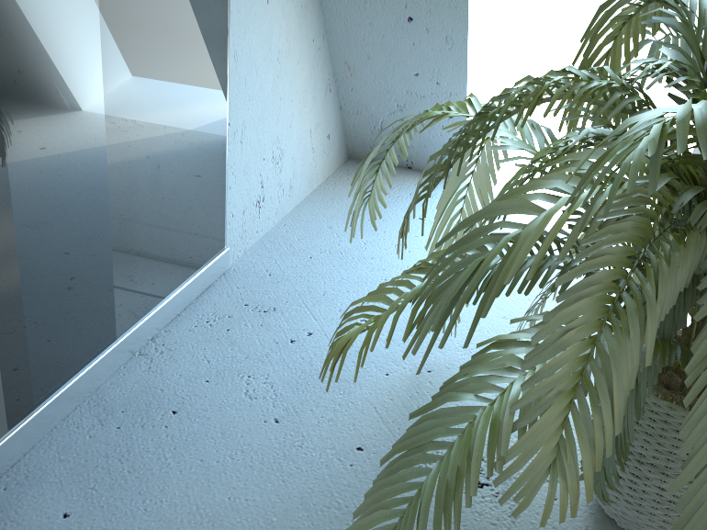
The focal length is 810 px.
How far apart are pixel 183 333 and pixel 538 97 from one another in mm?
984

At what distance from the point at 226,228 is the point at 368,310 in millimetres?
907

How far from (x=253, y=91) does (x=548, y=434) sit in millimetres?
1349

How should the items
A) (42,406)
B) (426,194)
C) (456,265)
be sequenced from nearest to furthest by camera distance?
(456,265) < (426,194) < (42,406)

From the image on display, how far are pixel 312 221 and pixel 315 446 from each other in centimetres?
103

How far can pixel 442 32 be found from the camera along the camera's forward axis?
7.38ft

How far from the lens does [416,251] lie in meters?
2.22

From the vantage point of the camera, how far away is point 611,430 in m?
0.84

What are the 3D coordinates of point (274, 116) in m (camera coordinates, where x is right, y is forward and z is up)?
(-0.20, 2.13, 0.39)

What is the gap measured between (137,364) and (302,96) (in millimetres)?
1008

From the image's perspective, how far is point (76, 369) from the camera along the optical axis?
1.45 metres

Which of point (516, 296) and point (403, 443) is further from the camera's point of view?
point (516, 296)

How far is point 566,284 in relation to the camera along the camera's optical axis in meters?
1.07

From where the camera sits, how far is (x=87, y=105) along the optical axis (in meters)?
1.32

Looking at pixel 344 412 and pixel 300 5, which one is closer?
pixel 344 412

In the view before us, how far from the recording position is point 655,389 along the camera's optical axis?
1209 mm

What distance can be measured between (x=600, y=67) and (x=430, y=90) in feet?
4.70

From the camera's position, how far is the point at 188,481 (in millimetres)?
1312

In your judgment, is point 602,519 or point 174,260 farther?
point 174,260

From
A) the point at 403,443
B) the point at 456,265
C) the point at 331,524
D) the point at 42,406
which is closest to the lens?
the point at 403,443

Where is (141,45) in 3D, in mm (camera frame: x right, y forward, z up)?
(-374, 1444, 387)

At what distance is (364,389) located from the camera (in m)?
1.59

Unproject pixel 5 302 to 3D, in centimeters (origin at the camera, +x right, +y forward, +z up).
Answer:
(-52, 122, -6)
